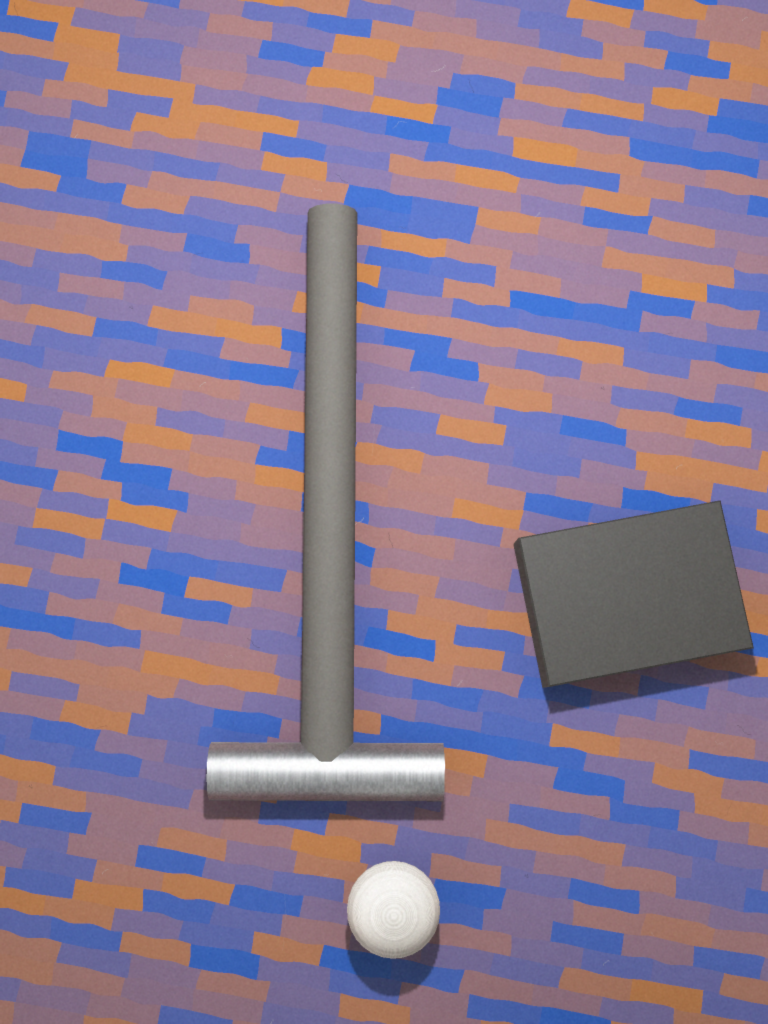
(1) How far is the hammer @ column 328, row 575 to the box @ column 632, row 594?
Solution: I'd say 144 millimeters.
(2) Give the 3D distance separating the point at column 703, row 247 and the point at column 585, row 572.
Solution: Around 184 millimeters, point to point.
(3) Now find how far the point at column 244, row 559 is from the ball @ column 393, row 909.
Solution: Just about 182 millimeters.
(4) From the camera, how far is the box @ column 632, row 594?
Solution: Close to 625 millimeters.
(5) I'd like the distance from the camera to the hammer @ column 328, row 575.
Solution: Depth: 627 millimeters.
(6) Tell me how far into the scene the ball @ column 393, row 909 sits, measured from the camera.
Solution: About 589 millimeters.
